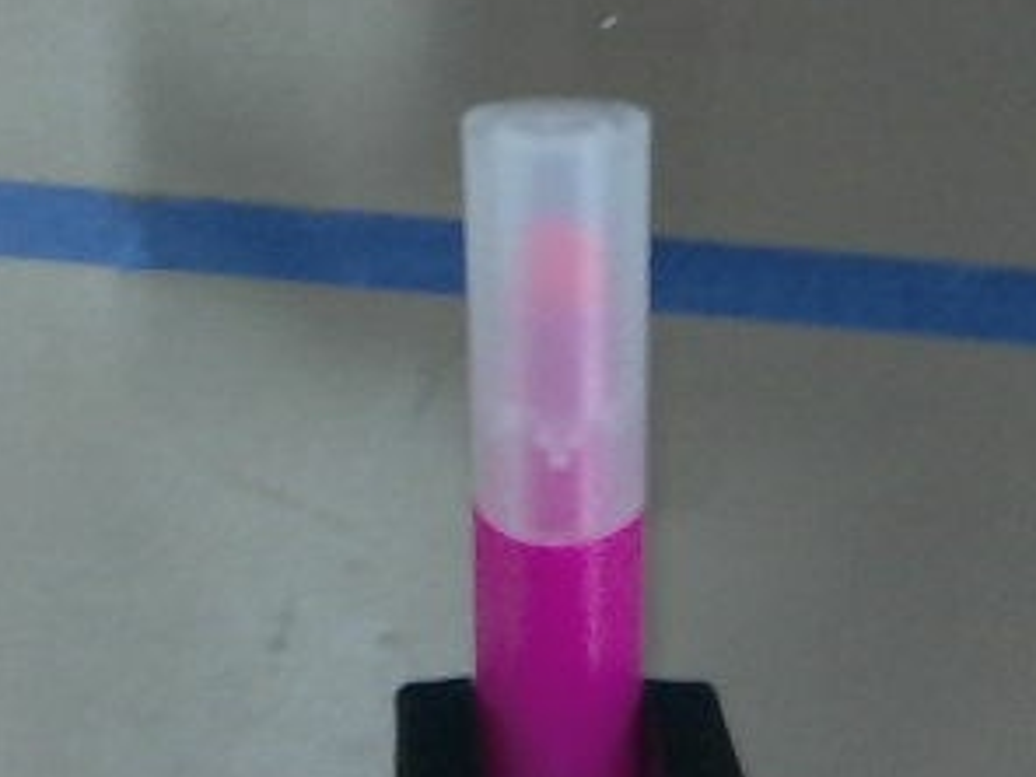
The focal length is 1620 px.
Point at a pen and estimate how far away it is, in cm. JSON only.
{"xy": [554, 169], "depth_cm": 13.3}
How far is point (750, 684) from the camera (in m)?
0.223
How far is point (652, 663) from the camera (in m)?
0.222
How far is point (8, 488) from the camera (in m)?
0.216
